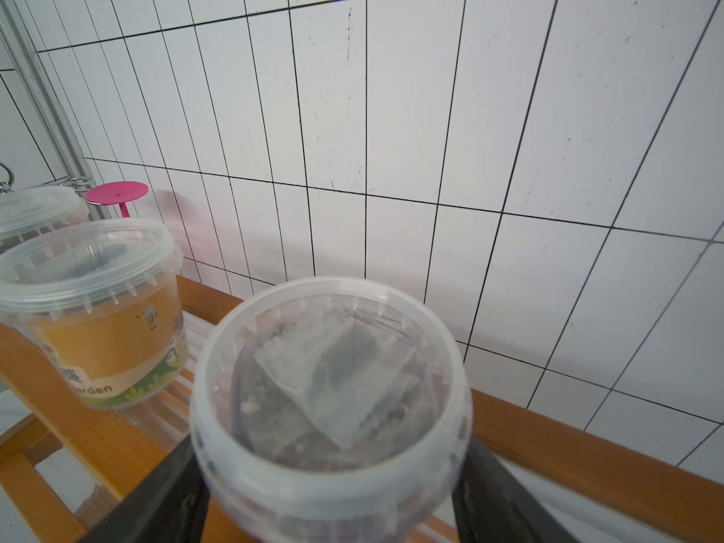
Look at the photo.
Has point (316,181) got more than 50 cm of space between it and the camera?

no

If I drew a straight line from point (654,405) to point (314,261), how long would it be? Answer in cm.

38.8

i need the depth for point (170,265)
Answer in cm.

13.0

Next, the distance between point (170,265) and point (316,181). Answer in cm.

25.1

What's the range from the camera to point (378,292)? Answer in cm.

9.9

